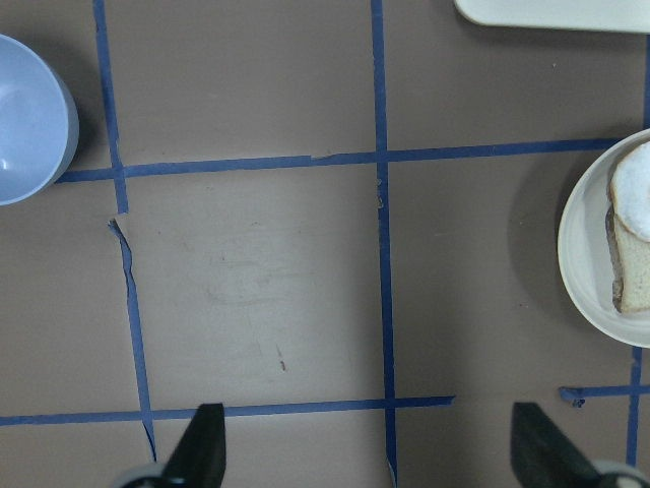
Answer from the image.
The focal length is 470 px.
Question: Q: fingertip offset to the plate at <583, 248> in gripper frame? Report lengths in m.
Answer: I can touch the plate at <583, 248> with my fingertips by moving 0.22 meters right, 0.02 meters up and 0.28 meters forward.

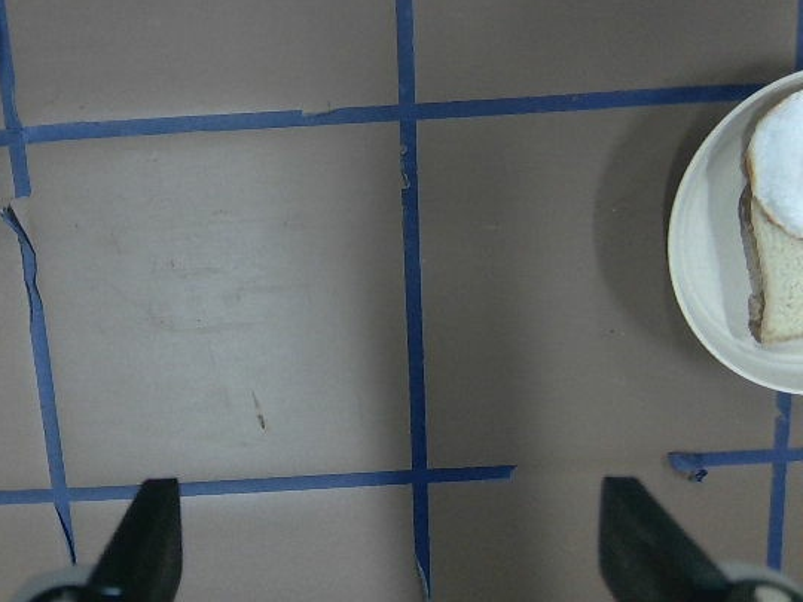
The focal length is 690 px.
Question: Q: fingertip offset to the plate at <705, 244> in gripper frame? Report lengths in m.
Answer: I can touch the plate at <705, 244> with my fingertips by moving 0.22 meters right, 0.03 meters up and 0.27 meters forward.

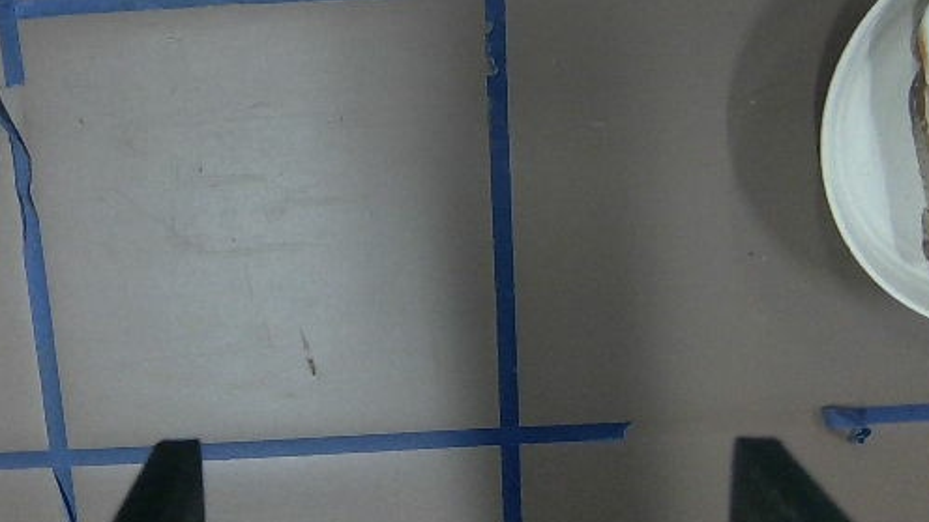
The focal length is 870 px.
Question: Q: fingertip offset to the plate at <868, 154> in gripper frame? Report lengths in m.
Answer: I can touch the plate at <868, 154> with my fingertips by moving 0.22 meters right, 0.02 meters up and 0.28 meters forward.

